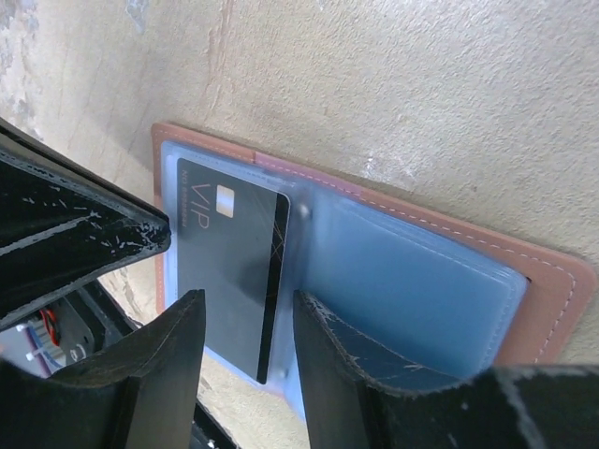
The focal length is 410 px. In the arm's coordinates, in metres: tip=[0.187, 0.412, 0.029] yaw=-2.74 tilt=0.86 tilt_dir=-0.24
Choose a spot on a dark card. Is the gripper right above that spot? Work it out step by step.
Dark card: at (232, 212)
Where the gripper would land: (260, 295)
Offset right in the picture ≈ -0.012 m
Offset up in the picture ≈ 0.030 m
Picture right, in the arm's axes = (cos(yaw), sin(yaw)) = (cos(-2.74), sin(-2.74)) = (-0.920, -0.391)
Picture up, in the arm's axes = (-sin(yaw), cos(yaw)) = (0.391, -0.920)
Move = offset right · picture right + offset up · picture up = -0.012 · (-0.920, -0.391) + 0.030 · (0.391, -0.920) = (0.023, -0.023) m
Target = tip + move = (0.187, 0.412) + (0.023, -0.023) = (0.210, 0.389) m
Length of the move = √(0.023² + (-0.023)²) = 0.033 m
Lined up (within 0.02 m)? 0.033 ≥ 0.02, so no
